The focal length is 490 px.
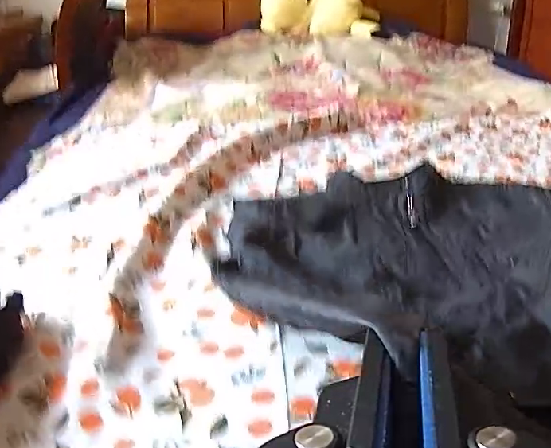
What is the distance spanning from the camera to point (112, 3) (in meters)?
1.821

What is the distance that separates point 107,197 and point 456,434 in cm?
71.8

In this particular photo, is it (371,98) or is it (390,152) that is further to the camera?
(371,98)

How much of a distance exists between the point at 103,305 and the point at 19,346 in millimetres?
104

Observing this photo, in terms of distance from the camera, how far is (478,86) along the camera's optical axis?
47.96 inches

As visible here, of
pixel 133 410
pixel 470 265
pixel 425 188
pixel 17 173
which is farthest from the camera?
pixel 17 173

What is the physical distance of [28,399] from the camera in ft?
1.245

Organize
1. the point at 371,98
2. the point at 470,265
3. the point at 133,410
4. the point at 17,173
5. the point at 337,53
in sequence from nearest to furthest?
the point at 133,410
the point at 470,265
the point at 17,173
the point at 371,98
the point at 337,53

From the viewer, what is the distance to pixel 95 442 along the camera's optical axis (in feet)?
1.119

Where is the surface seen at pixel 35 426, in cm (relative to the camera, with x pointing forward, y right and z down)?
(35.2, -21.1, 16.2)

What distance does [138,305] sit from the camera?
0.500 meters

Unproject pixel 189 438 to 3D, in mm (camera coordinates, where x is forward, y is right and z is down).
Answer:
(346, -72, 159)

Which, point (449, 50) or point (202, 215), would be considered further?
point (449, 50)

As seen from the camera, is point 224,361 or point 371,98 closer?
point 224,361

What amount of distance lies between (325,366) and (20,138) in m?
1.191

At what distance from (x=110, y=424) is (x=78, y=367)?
0.075m

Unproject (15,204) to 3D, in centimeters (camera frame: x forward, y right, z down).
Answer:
(72.7, -43.3, -3.1)

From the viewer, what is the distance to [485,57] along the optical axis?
1577mm

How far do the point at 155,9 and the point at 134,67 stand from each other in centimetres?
44.5

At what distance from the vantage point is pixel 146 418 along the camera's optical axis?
36.6cm

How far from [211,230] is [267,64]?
1012 millimetres

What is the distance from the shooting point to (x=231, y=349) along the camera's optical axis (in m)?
0.435

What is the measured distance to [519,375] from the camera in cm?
31.1
